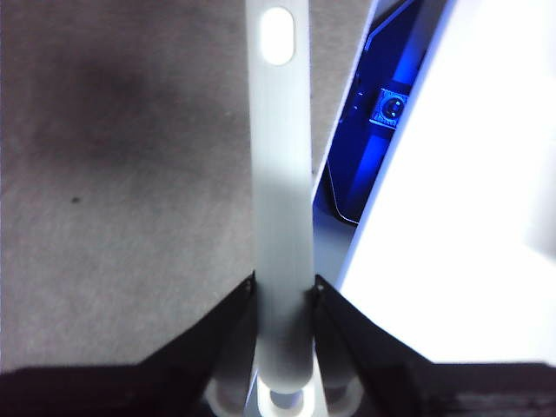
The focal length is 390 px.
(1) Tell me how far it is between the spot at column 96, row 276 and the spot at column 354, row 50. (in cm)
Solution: 23.2 centimetres
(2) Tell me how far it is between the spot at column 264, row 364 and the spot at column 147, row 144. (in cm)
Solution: 19.0 centimetres
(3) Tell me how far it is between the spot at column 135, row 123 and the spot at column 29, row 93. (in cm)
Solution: 7.2 centimetres
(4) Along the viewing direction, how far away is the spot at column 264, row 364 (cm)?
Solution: 11.8 centimetres
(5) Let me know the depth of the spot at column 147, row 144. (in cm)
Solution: 26.2 centimetres
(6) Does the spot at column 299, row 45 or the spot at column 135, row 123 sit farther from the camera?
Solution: The spot at column 135, row 123
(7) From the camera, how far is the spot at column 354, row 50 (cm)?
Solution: 24.6 centimetres
